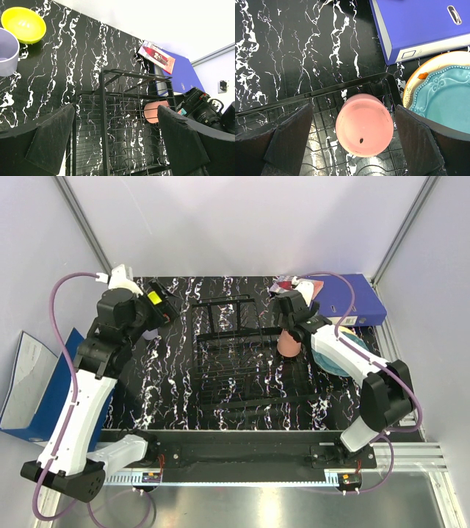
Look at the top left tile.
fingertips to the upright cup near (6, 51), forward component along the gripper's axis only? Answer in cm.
24.8 cm
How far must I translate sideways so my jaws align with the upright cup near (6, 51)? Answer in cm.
30.6 cm to the left
